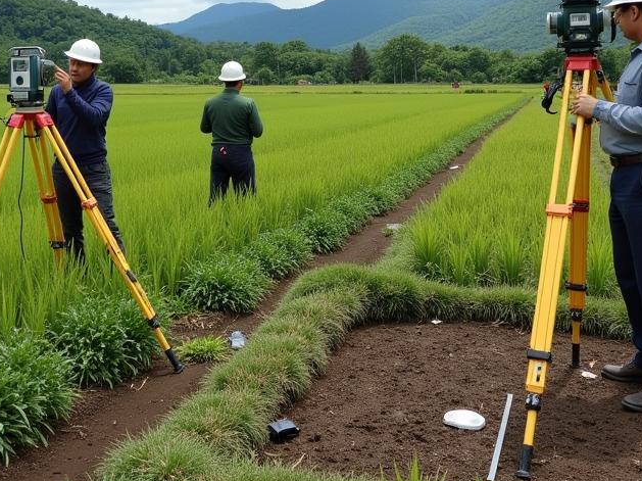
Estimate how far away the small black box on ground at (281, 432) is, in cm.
388.5
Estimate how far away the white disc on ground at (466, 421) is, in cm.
397.9
